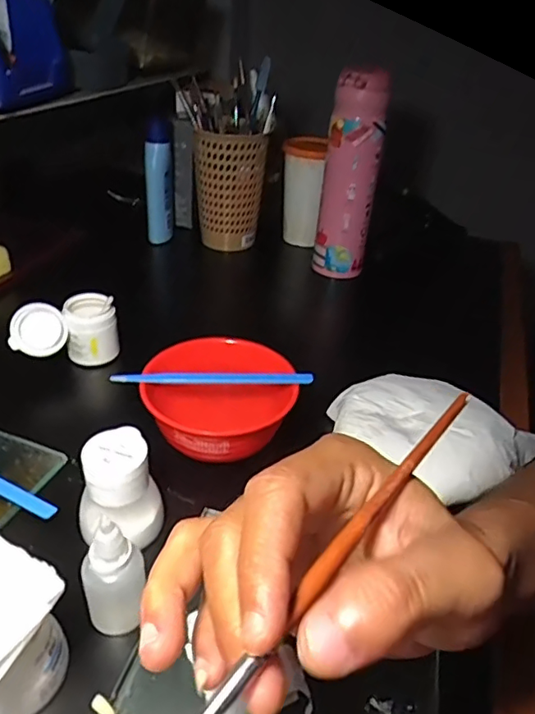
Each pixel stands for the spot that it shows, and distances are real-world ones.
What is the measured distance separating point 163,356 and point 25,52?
1.039ft

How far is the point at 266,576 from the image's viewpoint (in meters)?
0.159

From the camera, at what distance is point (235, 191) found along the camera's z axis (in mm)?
655

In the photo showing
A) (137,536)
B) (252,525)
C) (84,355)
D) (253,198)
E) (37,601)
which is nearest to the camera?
(252,525)

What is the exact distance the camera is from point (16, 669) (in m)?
0.246

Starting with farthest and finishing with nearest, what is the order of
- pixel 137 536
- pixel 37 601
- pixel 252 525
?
pixel 137 536 > pixel 37 601 > pixel 252 525

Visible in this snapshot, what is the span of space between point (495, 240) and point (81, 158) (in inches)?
23.40

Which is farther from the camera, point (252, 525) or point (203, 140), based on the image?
point (203, 140)

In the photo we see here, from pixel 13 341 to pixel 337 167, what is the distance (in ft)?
1.221

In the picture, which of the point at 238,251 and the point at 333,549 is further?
the point at 238,251

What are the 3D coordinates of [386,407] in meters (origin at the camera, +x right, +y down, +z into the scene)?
(0.087, 0.037, 0.403)

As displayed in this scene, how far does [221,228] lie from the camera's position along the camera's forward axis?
2.270 feet

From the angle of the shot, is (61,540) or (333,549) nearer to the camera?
(333,549)

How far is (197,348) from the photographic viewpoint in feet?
1.429

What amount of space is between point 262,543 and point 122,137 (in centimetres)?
71.4

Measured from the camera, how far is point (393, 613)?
154mm

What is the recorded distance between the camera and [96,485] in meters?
0.311

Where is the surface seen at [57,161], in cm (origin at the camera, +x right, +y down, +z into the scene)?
(-28.9, -26.9, 75.9)

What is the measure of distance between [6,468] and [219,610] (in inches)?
10.31

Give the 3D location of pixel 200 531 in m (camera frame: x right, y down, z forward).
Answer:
(-0.025, 0.064, 0.204)

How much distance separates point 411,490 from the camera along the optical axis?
20.2 cm

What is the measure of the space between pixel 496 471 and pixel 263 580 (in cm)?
26.0

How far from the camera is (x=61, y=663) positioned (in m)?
0.268
